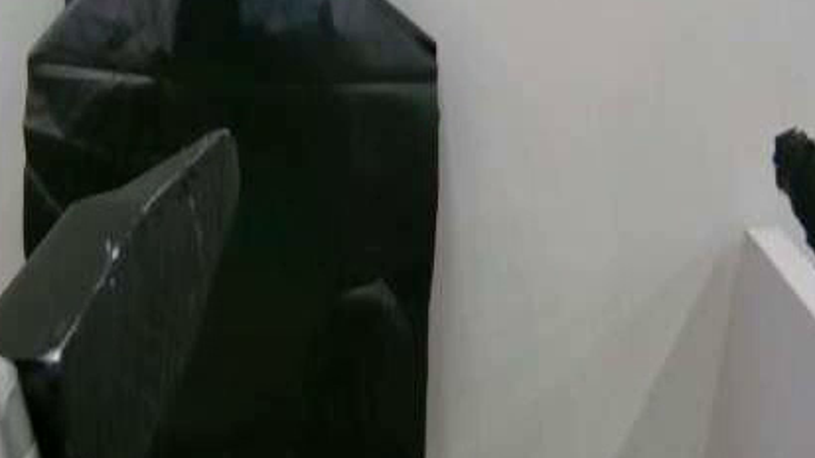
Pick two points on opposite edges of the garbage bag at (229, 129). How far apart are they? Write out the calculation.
Physical size ≈ 28.0 cm
Endpoints: (24, 129), (437, 129)
Size in the image = 437 - 24 = 413 px
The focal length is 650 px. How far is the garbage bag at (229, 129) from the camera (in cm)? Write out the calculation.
Depth = focal length · physical size / size in the image = 650 · 28.0 / 413 = 44.1 cm
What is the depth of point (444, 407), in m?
0.491
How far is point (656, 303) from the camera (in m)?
0.469
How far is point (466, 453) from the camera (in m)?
0.496
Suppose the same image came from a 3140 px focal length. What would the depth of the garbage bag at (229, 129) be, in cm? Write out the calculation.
Depth = focal length · physical size / size in the image = 3140 · 28.0 / 413 = 212.9 cm
